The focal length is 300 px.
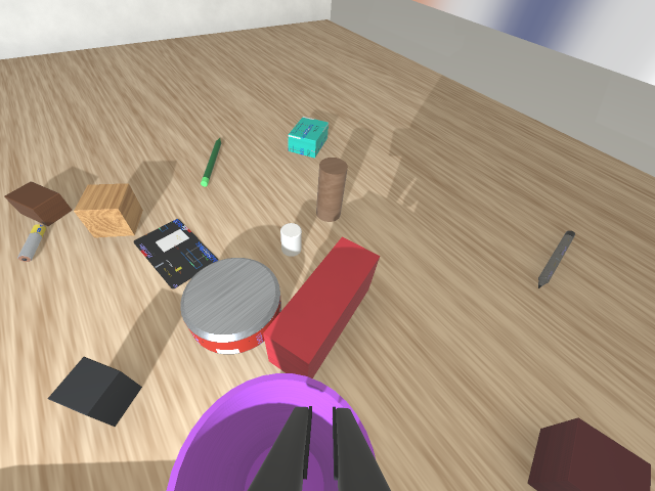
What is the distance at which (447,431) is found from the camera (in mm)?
241

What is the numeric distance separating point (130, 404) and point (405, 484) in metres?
0.215

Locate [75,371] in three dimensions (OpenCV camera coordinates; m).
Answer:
(-0.175, 0.088, 0.210)

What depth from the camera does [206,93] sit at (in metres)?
0.572

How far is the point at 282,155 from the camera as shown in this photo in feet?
1.517

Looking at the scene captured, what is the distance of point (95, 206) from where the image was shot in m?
0.311

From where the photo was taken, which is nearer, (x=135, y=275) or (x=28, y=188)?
(x=135, y=275)

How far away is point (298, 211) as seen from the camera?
38.8 cm

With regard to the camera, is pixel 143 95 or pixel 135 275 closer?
pixel 135 275

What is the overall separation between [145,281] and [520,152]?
59.1cm

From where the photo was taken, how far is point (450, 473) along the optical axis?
0.734 ft

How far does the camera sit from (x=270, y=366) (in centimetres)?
26.2

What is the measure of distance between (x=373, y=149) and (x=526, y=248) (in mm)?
261

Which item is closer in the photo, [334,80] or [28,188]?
[28,188]

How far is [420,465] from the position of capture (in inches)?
8.86

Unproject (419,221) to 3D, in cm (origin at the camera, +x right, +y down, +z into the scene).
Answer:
(11.9, -3.1, 39.3)

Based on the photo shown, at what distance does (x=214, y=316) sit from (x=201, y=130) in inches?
14.16
